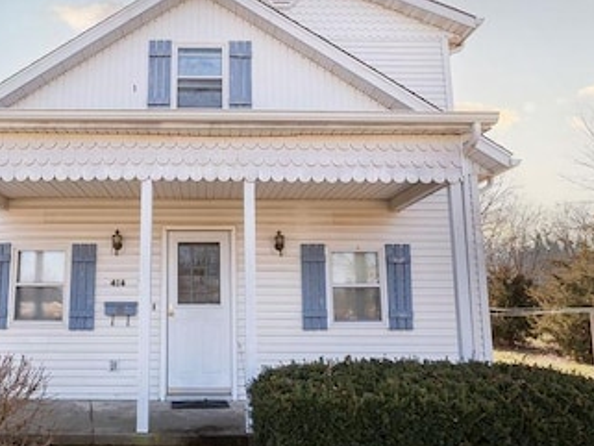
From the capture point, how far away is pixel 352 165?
5.62 meters

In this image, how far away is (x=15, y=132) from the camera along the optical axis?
4878mm

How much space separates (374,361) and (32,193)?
4971 millimetres

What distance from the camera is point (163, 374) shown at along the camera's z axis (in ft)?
21.3

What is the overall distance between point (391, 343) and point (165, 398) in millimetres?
3286

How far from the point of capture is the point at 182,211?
6.94 metres

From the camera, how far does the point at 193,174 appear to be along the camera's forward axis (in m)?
5.19

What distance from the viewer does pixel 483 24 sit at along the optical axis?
362 inches

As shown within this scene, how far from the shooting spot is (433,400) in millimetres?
3434

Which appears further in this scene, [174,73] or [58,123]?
[174,73]

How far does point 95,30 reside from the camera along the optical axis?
660 centimetres

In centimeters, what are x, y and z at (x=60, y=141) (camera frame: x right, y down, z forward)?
(-258, -89, 496)

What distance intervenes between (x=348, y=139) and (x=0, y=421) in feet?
14.3

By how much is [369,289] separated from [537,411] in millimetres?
4001

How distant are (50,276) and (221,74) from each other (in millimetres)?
3876

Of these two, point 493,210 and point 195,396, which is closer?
point 195,396

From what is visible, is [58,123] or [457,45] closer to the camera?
[58,123]

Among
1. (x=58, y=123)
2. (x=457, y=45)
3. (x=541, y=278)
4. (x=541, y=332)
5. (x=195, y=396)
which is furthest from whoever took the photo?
(x=541, y=278)

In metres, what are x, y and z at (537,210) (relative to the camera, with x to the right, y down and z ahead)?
(11.23, -0.54, 26.48)

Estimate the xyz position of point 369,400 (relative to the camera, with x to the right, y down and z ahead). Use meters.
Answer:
(0.46, 1.20, 3.40)

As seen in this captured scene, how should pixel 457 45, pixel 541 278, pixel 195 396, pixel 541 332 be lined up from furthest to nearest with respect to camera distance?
pixel 541 278, pixel 541 332, pixel 457 45, pixel 195 396

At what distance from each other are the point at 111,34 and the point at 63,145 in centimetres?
259

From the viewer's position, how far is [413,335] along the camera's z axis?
24.2 feet
